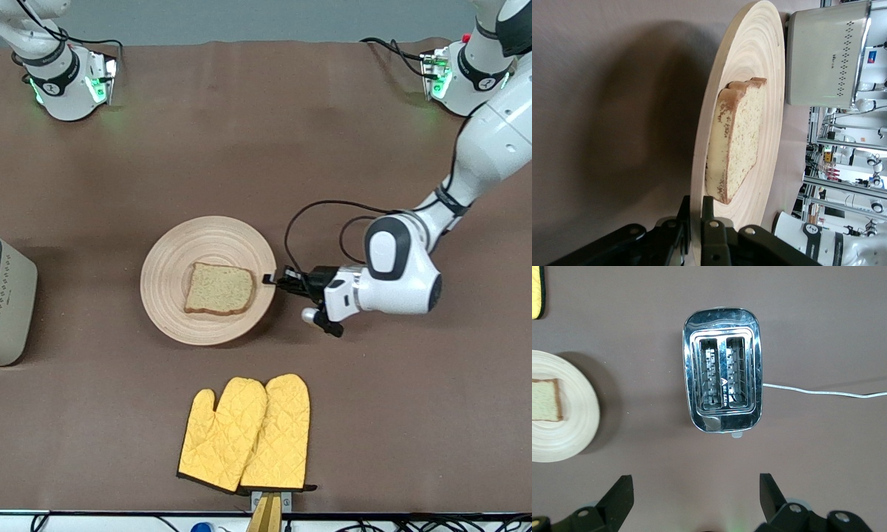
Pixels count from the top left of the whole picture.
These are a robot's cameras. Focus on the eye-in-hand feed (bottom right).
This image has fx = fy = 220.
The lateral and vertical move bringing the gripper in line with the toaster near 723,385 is 38 mm to the right and 56 mm up.
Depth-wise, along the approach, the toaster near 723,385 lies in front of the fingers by 279 mm.
